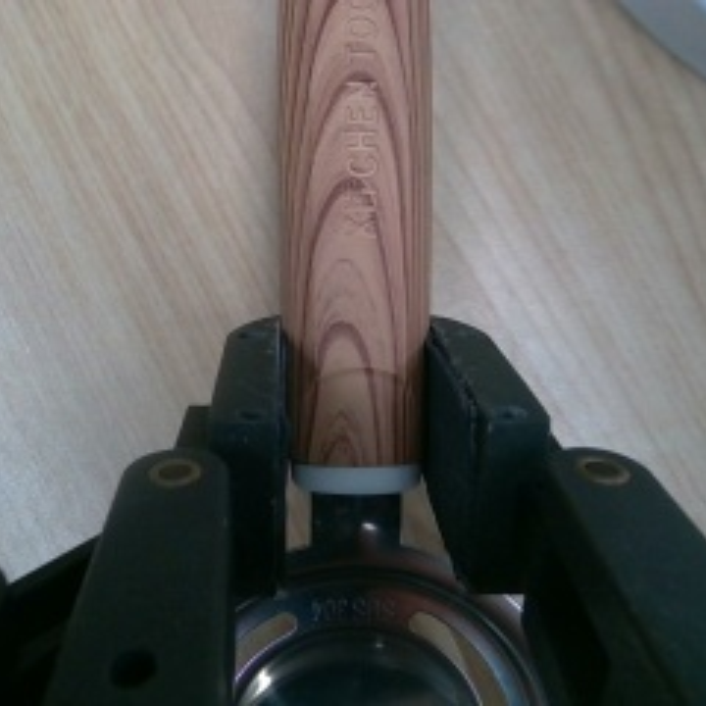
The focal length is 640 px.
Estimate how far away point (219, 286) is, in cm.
11.2
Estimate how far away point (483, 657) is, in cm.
8.1
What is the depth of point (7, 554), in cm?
11.2
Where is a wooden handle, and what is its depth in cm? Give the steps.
Pixel: (354, 39)
Edges: (286, 233), (428, 233)
Size in pixels = 428 - 286 = 142 px
Real size ~ 2.0 cm
Depth = focal length * real size / size in pixels = 640 * 2.0 / 142 = 9.0 cm
